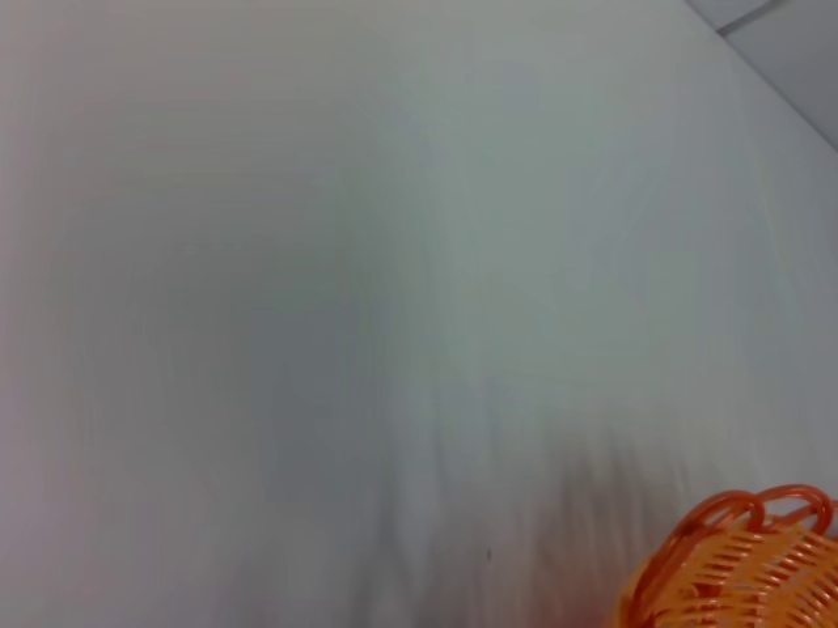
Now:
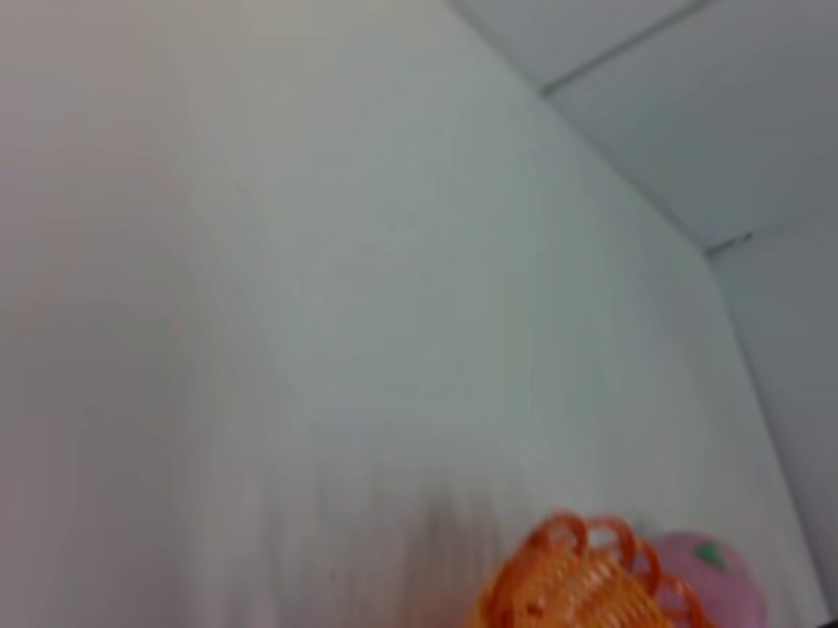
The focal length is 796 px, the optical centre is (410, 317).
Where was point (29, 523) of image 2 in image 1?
[162, 495]
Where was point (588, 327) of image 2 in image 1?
[765, 293]
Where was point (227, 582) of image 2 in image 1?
[366, 565]
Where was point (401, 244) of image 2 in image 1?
[559, 196]
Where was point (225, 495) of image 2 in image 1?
[366, 469]
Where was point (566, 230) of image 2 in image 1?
[743, 183]
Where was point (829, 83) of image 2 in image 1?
out of view
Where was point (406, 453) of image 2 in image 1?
[560, 429]
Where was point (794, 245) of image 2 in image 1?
out of view
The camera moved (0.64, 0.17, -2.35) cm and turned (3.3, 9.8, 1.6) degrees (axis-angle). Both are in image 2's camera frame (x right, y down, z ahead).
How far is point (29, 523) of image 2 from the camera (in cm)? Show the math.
In image 1: (162, 495)
Lens distortion: small
Corrected for the turn = (162, 495) rotated by (-3.3, -9.8, -1.6) degrees = (4, 568)
Parallax in y = 568 − 523 = 45 px
Pixels from centre = 568 − 317 = 251 px
Depth = (focal length × move down − pixels from centre × move ahead) ÷ parallax = (796 × 0.17 − 251 × (-2.35)) ÷ 45 = (135.32 − (-589.85)) ÷ 45 = 725.17 ÷ 45 = 16.1 cm
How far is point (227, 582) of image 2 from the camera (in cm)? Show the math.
In image 1: (366, 565)
Lens distortion: small
Corrected for the turn = (366, 565) rotated by (-3.3, -9.8, -1.6) degrees = (232, 626)
Parallax in y = 626 − 582 = 44 px
Pixels from centre = 626 − 317 = 309 px
Depth = (focal length × move down − pixels from centre × move ahead) ÷ parallax = (796 × 0.17 − 309 × (-2.35)) ÷ 44 = (135.32 − (-726.15)) ÷ 44 = 861.47 ÷ 44 = 19.6 cm
